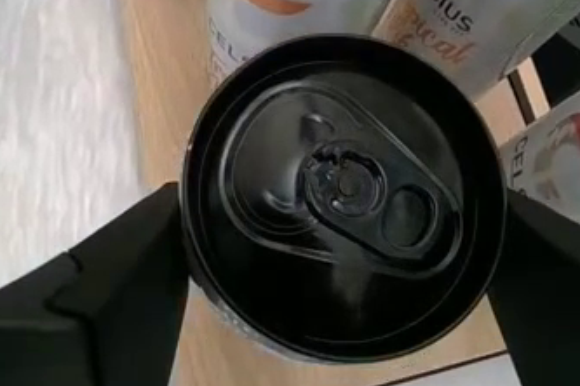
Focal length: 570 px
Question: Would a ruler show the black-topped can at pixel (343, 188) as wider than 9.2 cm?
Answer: no

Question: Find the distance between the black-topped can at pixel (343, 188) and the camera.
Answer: 9.2 cm

